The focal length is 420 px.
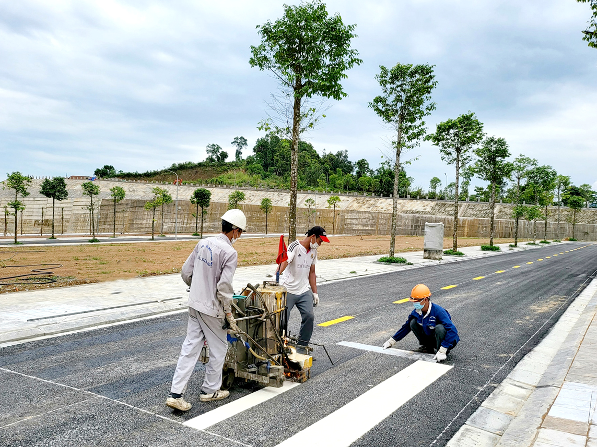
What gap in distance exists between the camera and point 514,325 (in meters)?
8.51

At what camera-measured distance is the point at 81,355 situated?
5.88 meters

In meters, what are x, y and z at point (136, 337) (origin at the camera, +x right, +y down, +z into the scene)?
(-2.69, 1.89, 6.89)

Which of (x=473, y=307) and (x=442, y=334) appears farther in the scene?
(x=473, y=307)

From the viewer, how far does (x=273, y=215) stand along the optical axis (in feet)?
214

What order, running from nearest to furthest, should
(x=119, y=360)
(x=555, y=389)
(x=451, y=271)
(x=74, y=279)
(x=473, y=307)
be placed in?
(x=555, y=389)
(x=119, y=360)
(x=473, y=307)
(x=74, y=279)
(x=451, y=271)

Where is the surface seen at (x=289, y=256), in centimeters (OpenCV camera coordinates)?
(-12, 46, 582)

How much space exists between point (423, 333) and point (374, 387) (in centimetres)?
179

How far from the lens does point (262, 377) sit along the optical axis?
15.0ft

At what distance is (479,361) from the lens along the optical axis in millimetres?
6114

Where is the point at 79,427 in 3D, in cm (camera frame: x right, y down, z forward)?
(-196, 183, 371)

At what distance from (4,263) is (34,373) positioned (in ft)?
50.7

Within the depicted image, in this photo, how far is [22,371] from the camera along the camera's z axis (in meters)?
5.20

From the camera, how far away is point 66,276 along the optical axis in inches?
551

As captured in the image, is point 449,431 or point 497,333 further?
point 497,333

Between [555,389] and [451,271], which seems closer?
[555,389]

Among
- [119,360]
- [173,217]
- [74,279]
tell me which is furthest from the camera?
[173,217]

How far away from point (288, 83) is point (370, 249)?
20.4 m

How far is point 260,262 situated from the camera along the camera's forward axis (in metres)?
19.5

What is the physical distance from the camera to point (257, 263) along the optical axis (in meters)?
19.2

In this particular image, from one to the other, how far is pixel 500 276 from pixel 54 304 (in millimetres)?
15410

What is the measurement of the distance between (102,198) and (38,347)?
6416 centimetres

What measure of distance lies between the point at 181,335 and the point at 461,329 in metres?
5.17
